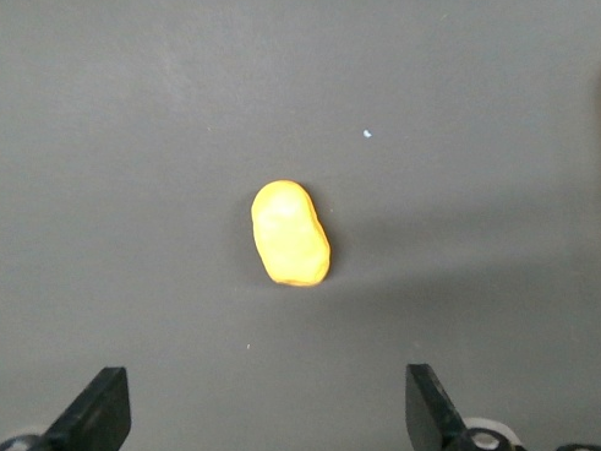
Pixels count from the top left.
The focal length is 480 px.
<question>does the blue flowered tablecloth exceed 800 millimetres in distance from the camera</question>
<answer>No blue flowered tablecloth in view, so I can't say.</answer>
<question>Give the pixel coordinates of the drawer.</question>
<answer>I can't tell, because I don't see any drawer.</answer>
<question>Find a potato. Give the pixel, then the depth in mm.</question>
<answer>column 291, row 234, 384 millimetres</answer>
